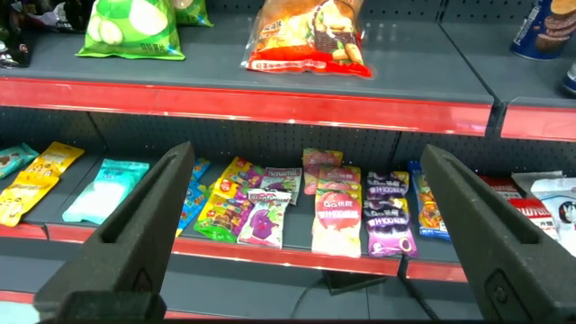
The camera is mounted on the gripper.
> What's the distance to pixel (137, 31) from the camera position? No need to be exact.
17 in
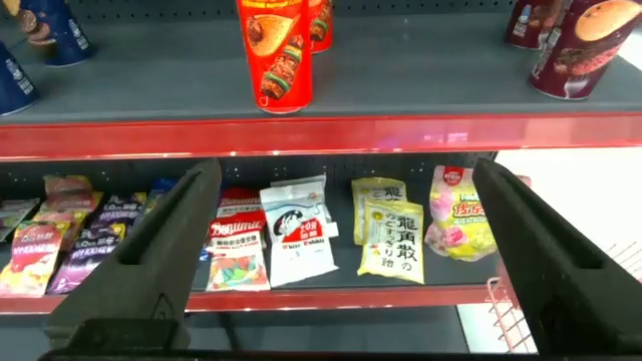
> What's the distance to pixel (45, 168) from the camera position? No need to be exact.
33 in
